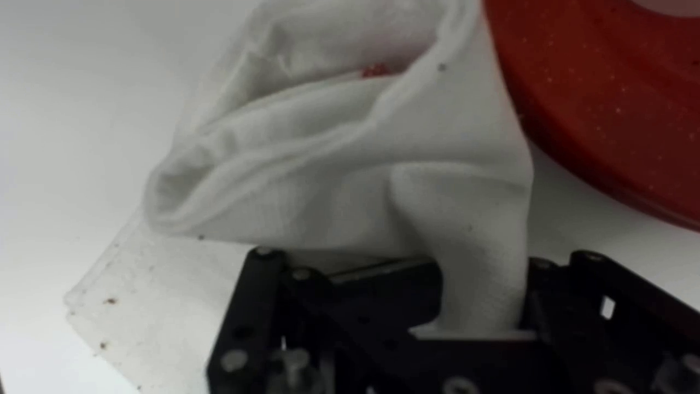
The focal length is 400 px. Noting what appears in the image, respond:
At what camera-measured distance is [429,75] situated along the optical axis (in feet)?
0.41

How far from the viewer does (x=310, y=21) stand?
0.435ft

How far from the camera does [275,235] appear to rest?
0.453 ft

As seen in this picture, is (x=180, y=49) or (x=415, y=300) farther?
(x=180, y=49)

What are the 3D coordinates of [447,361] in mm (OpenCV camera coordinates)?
(20, 34, 84)

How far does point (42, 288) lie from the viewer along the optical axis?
189 mm

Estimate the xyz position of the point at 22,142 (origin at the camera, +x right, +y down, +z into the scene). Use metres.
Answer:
(-0.149, -0.026, 0.182)

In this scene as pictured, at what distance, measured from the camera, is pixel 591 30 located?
13.6 centimetres

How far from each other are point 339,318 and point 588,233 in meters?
0.12

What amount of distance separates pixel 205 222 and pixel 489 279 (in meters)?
0.10

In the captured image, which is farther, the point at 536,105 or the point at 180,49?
the point at 180,49

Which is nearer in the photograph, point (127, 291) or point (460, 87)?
point (460, 87)

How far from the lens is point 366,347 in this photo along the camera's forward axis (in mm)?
86

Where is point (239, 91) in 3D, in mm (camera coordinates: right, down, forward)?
(-40, -38, 144)

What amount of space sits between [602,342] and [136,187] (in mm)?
180

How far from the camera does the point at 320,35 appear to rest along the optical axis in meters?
0.14

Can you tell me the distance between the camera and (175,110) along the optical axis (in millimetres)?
174

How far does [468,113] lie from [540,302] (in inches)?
2.35

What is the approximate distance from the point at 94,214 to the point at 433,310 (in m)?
0.15

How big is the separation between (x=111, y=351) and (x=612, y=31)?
24.2cm

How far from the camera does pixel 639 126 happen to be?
0.14 m
